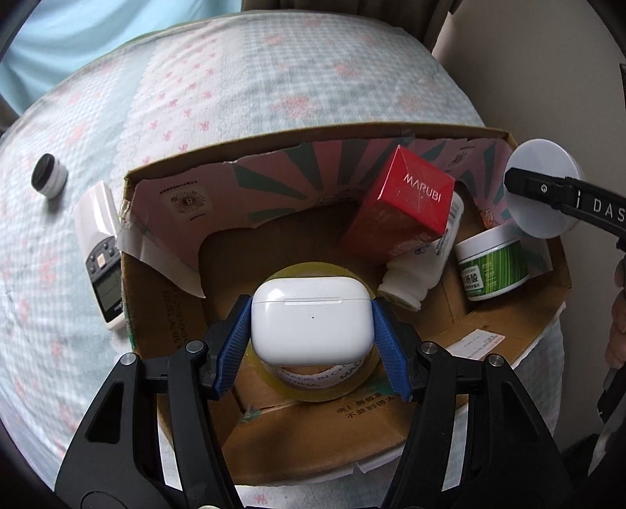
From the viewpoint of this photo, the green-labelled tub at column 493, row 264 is 16cm away.
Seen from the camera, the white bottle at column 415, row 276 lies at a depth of 16cm.
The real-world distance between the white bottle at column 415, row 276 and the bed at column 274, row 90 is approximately 26cm.
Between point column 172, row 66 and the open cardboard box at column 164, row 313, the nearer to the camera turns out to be the open cardboard box at column 164, row 313.
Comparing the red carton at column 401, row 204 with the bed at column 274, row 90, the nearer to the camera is the red carton.
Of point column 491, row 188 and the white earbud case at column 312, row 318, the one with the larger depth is point column 491, row 188.
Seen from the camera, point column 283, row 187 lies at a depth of 16cm.
